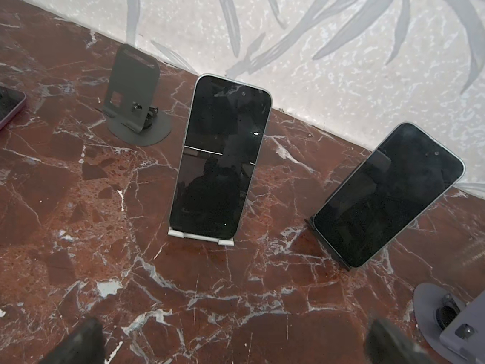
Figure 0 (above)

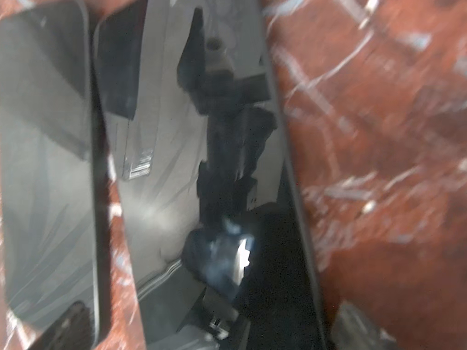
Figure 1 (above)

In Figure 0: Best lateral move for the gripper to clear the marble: right.
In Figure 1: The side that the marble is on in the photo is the right.
